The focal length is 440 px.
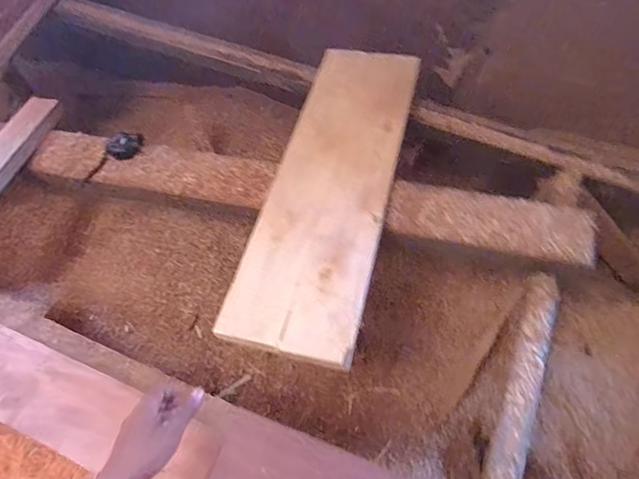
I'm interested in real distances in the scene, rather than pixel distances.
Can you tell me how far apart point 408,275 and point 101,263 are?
2.564ft

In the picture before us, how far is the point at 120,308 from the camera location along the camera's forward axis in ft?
3.379

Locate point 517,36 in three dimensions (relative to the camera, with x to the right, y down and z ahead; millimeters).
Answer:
(520, -533, 1162)

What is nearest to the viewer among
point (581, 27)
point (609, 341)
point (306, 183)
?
point (306, 183)

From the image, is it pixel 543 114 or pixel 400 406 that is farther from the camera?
pixel 543 114

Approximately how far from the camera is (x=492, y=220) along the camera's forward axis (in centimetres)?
80.8

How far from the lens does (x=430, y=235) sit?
0.813 metres

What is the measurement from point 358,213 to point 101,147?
0.618 meters

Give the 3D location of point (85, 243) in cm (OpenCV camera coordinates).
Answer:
(-61.5, 0.9, 116.6)

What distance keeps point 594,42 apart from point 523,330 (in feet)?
2.614

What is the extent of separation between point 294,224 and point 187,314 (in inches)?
16.56

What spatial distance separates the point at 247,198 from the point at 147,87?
0.972 m

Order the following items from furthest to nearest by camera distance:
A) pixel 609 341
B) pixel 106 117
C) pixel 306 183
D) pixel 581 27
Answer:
pixel 106 117 → pixel 581 27 → pixel 609 341 → pixel 306 183

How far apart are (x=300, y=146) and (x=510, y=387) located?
1.906 ft

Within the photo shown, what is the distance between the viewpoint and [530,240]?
2.580ft

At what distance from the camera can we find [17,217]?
123.7 cm

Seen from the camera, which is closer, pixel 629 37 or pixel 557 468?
pixel 557 468

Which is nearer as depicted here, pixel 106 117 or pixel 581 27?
pixel 581 27

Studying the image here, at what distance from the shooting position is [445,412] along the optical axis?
100.3cm

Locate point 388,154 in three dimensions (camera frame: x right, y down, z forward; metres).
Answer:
(0.135, -0.166, 0.870)

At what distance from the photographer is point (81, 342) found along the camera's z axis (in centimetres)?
83.8

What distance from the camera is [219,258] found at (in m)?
1.080

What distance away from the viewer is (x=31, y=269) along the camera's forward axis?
1.225 m
